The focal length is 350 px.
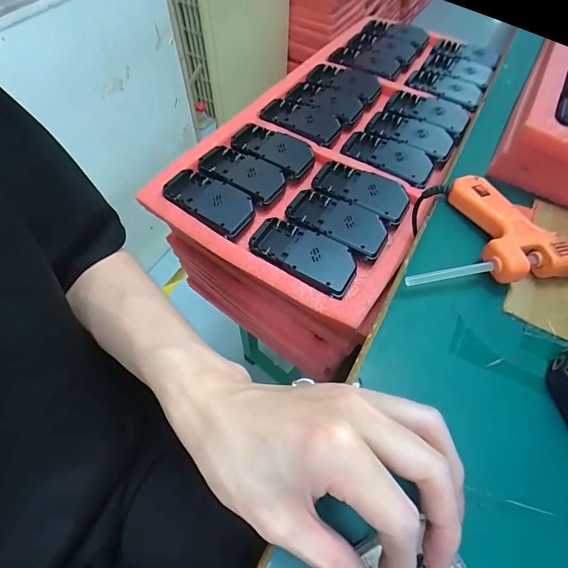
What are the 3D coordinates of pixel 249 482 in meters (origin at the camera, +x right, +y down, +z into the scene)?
(-0.016, 0.093, 0.163)

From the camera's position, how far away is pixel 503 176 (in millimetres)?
345

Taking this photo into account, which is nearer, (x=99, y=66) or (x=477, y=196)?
(x=477, y=196)

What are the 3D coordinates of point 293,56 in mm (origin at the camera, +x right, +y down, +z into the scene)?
(43, -1011, 1560)

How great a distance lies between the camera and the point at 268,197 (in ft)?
1.348

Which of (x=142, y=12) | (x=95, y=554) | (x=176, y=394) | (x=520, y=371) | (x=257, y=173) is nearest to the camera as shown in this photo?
(x=176, y=394)

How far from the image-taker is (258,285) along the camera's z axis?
1.413ft

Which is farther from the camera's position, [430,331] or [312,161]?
[312,161]

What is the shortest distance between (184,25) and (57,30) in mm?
342

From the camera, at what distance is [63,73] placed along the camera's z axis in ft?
3.423

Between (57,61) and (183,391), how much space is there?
1242mm

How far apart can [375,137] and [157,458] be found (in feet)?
1.517

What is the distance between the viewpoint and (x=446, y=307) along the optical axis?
0.277m

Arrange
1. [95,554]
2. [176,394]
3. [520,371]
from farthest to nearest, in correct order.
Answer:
1. [95,554]
2. [520,371]
3. [176,394]

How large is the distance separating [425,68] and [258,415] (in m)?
0.633

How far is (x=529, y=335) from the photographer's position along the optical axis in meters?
0.269

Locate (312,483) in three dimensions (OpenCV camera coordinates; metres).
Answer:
(0.012, 0.086, 0.152)

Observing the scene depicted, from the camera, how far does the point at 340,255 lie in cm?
36.6

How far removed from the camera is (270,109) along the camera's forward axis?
516 millimetres

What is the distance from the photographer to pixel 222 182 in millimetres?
420

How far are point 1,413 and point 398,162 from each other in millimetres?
484

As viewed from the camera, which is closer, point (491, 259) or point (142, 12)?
point (491, 259)

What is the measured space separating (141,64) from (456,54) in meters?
0.742
